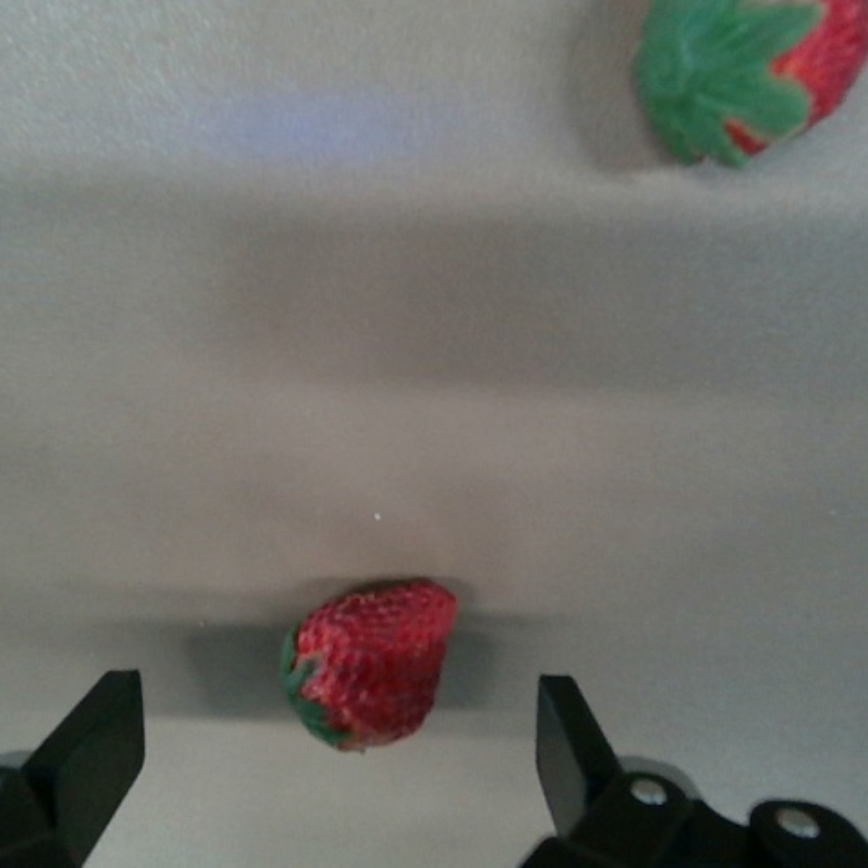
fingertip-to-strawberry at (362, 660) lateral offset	0.004 m to the right
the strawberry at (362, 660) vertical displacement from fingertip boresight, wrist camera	0.018 m up
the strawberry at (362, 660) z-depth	0.140 m
